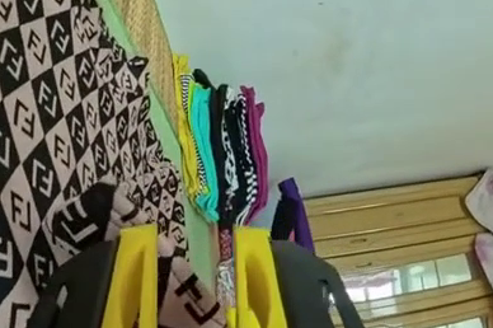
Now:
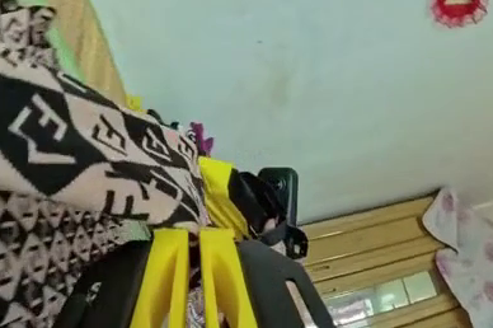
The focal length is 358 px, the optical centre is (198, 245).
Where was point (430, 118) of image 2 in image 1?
[486, 99]
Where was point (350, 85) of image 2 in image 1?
[410, 58]
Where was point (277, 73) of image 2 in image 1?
[336, 38]
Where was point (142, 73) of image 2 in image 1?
[190, 29]
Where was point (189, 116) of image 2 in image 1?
[240, 78]
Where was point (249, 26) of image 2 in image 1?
out of view
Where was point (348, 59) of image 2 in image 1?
[412, 30]
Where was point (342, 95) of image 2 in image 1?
[401, 68]
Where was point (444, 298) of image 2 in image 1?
[478, 284]
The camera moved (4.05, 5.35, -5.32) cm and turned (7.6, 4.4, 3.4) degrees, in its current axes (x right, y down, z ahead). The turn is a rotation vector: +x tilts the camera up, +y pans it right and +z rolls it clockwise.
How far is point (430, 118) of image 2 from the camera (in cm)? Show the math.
In image 1: (486, 99)
Lens distortion: too large to triangulate
Depth: about 137.2 cm
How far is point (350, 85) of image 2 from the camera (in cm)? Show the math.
In image 1: (410, 58)
Lens distortion: too large to triangulate
Depth: about 112.0 cm
